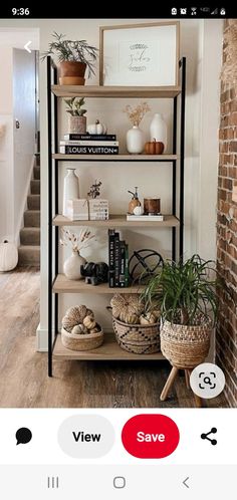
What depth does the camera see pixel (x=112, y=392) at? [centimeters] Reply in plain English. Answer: The estimated depth of pixel (x=112, y=392) from the camera is 528.4 centimeters.
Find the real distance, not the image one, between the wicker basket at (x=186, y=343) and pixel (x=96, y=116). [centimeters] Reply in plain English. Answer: The actual distance between the wicker basket at (x=186, y=343) and pixel (x=96, y=116) is close to 150.6 centimeters.
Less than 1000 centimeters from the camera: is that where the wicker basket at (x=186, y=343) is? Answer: Yes
